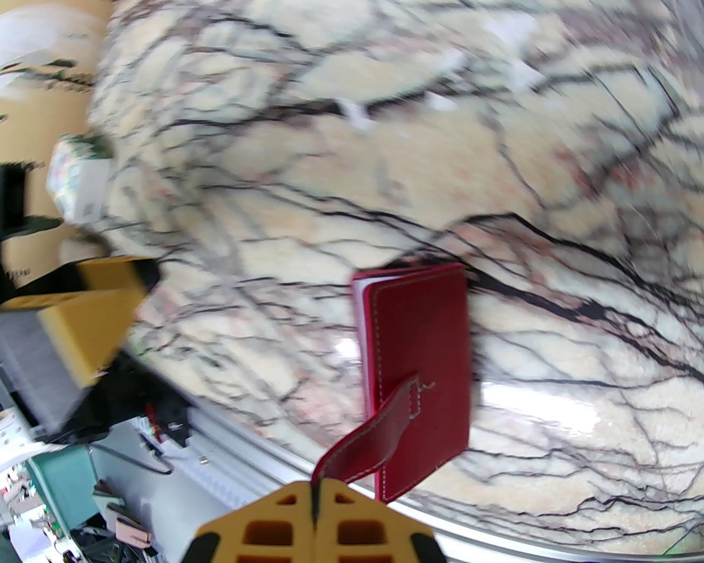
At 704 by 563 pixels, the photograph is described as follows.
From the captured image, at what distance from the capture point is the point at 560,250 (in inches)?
6.51

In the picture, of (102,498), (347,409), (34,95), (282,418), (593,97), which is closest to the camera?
(593,97)

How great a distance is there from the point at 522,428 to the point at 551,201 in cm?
13.3

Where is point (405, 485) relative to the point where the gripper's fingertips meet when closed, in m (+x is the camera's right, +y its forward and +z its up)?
(0.039, 0.062, -0.046)

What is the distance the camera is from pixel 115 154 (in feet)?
1.326

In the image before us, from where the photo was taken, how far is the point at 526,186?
172 mm

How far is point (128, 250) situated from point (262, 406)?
24.9cm

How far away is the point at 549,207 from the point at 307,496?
0.181 m

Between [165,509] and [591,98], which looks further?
[165,509]

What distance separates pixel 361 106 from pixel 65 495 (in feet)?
3.080

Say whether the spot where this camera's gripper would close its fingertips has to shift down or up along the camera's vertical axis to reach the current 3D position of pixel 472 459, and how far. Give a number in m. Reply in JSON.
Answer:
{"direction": "down", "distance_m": 0.065}

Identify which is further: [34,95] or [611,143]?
[34,95]

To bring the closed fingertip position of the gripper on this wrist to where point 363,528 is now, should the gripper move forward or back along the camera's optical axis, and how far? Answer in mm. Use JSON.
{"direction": "back", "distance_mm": 22}

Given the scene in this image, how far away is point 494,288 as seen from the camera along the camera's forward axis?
18.9cm

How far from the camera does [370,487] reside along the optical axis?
0.248 meters

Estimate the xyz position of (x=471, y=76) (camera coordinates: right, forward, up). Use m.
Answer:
(0.090, 0.177, 0.123)

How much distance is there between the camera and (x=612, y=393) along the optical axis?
15.0 cm

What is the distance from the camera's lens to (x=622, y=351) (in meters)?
0.147

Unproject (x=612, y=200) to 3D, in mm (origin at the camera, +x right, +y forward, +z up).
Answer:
(158, 143, 45)

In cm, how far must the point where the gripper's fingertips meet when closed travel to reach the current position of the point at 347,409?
17.0

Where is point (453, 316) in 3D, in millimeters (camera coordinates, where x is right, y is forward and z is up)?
(66, 171, -16)

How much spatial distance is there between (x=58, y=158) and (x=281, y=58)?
37.9cm

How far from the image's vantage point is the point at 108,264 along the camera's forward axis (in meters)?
0.221

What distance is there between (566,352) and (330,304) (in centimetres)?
15.7

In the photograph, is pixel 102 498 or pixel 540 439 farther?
pixel 102 498

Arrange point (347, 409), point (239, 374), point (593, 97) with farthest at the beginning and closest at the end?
point (239, 374), point (347, 409), point (593, 97)

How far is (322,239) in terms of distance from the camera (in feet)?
0.815
